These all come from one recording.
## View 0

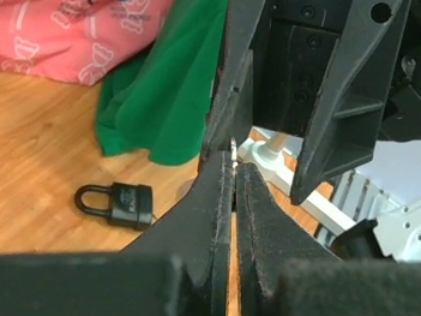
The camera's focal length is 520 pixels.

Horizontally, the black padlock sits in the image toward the left.
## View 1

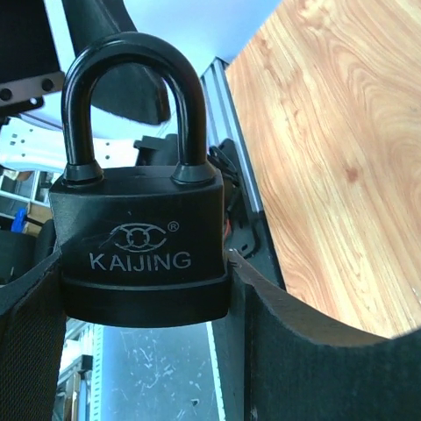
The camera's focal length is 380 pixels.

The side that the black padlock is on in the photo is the left.
